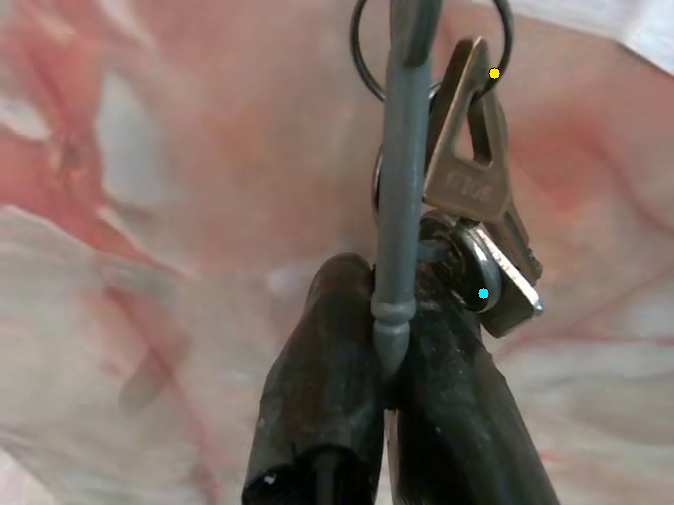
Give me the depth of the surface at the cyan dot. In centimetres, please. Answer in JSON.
{"answer_cm": 8.1}

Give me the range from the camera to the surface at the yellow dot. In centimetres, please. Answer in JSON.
{"answer_cm": 8.0}

